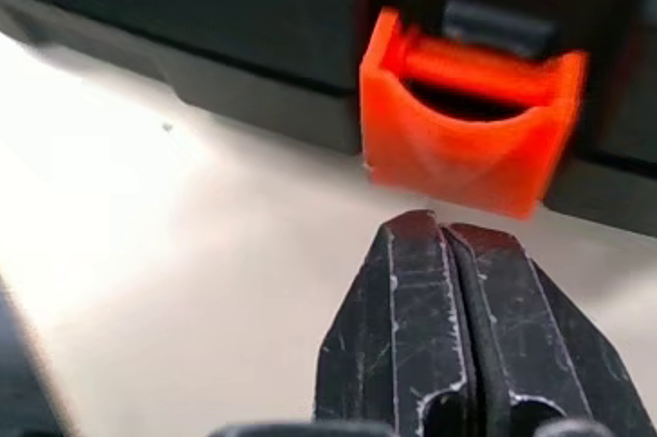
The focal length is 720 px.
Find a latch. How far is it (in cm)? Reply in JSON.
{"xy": [471, 123], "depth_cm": 8.2}
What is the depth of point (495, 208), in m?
0.093
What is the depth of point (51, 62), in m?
0.154
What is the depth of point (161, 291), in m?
0.130
